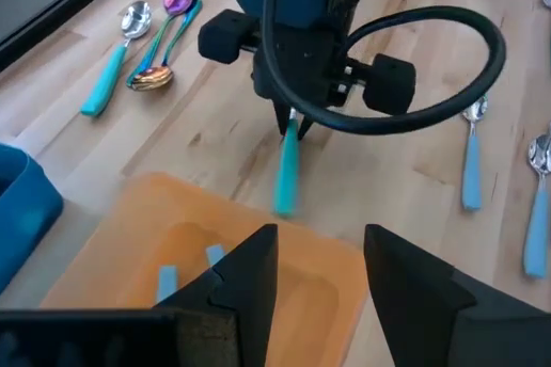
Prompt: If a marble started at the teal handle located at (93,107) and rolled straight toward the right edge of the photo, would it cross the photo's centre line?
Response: Yes.

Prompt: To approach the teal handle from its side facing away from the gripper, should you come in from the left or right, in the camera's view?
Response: Left.

